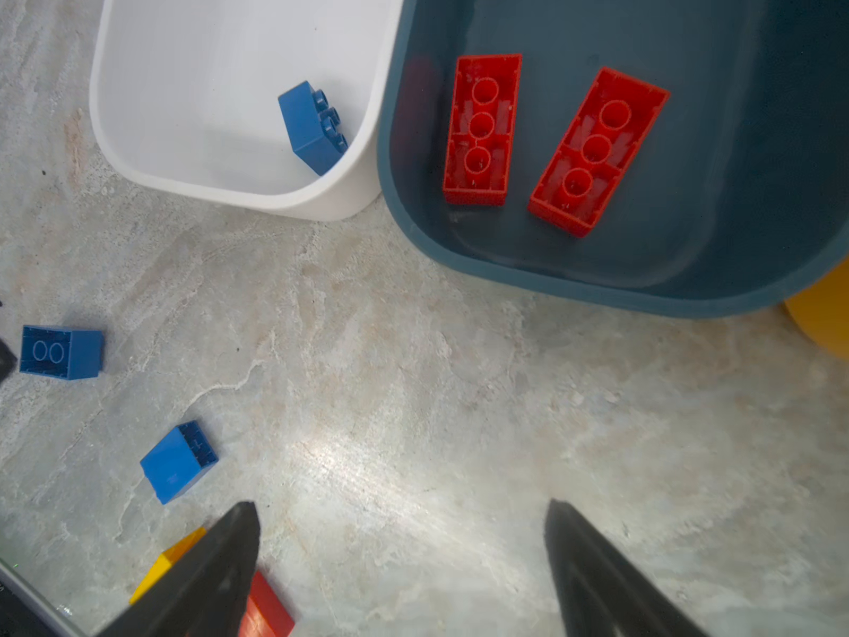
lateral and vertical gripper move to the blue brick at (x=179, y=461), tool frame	13.9 centimetres to the left, 8.9 centimetres down
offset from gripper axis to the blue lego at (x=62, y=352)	23.1 centimetres to the left, 4.2 centimetres down
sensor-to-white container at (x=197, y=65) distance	23.4 centimetres
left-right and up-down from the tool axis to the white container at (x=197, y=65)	13.1 centimetres to the left, 12.1 centimetres up
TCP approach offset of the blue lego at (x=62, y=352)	15.0 centimetres
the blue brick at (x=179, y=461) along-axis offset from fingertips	10.4 centimetres
